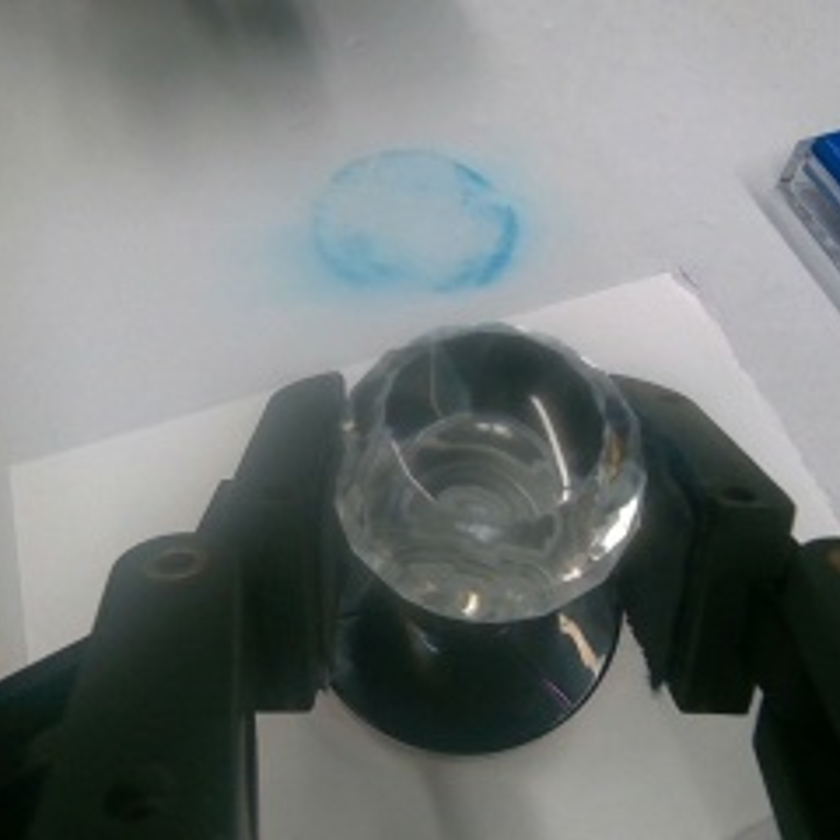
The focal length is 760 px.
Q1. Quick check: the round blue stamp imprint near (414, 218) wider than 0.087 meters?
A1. Nope.

